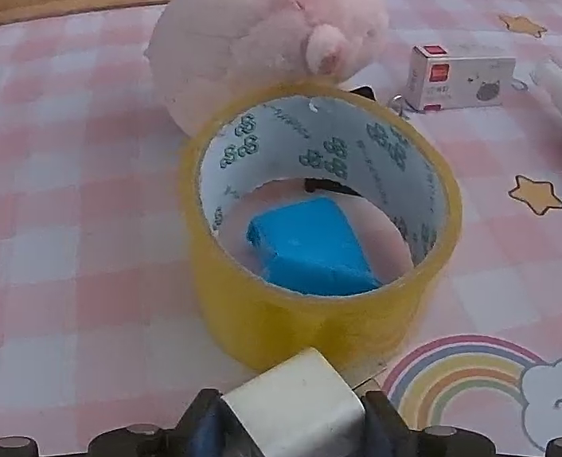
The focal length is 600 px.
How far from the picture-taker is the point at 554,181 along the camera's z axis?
0.842ft

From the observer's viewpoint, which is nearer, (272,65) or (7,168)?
(272,65)

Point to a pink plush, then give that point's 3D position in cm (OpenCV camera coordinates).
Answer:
[271,29], at (-0.3, -6.4, 18.6)

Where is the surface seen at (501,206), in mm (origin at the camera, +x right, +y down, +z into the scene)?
(94, -10, 241)

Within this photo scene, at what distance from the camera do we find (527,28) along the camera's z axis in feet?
1.271

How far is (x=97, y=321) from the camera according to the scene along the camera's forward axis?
19.2 cm

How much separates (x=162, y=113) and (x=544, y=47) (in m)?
0.260

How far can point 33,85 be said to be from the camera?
0.305 m

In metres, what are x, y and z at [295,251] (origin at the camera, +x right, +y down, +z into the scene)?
(0.004, 0.007, 0.183)

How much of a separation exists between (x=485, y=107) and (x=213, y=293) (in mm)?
201

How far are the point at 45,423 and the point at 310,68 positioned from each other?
0.140 metres

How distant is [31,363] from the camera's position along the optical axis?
0.179 metres

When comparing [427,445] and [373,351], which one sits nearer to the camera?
[427,445]

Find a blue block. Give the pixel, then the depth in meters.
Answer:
[311, 248], 0.184 meters

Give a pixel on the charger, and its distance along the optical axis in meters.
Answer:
[295,431], 0.136 meters

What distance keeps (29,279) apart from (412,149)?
142 mm

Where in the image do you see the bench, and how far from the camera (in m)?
(9, 228), 0.224 m

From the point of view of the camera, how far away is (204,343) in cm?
18.8

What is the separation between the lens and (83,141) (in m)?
0.267

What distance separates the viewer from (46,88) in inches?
11.90

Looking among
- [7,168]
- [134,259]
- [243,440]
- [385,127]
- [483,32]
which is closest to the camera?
[243,440]
